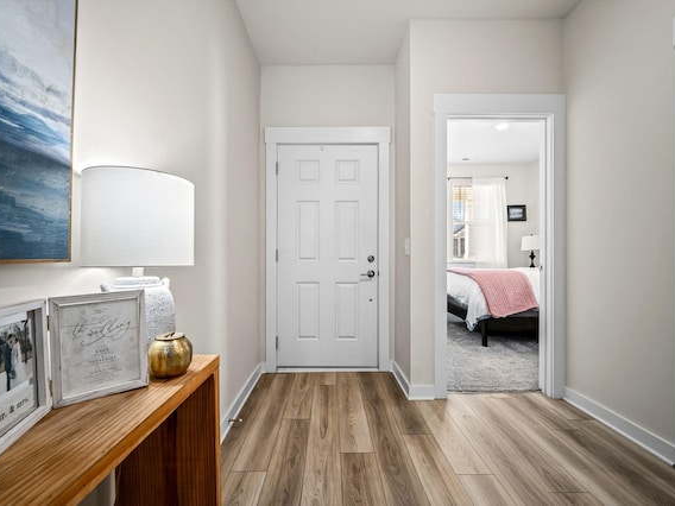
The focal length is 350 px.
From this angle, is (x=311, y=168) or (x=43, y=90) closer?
(x=43, y=90)

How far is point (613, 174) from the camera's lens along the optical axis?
2.11m

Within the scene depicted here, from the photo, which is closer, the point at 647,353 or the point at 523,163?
the point at 647,353

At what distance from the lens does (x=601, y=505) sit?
144cm

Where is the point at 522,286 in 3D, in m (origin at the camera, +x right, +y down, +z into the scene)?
(2.12, 0.39, 4.04)

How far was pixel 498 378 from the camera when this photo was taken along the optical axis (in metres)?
2.94

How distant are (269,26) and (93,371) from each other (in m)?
2.70

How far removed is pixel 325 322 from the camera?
316 centimetres

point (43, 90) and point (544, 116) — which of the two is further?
point (544, 116)

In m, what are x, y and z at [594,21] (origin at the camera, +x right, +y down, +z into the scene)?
(1.65, -1.49, 2.28)

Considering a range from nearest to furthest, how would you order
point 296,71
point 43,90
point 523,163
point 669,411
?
point 43,90 → point 669,411 → point 296,71 → point 523,163

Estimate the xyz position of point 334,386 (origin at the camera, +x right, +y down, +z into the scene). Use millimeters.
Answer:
(-26, 1051, 2728)

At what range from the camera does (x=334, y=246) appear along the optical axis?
124 inches

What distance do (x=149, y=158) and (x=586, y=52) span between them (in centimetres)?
278

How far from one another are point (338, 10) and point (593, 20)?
167 centimetres

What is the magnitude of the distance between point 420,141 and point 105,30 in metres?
1.98

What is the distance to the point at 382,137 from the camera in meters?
3.11

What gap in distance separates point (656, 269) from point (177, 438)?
2.33 metres

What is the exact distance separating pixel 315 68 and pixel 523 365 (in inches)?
132

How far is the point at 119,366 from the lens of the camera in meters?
0.82

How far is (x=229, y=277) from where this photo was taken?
218 centimetres

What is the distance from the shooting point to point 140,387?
0.85 metres

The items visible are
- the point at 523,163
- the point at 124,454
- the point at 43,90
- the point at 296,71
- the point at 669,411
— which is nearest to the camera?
the point at 124,454
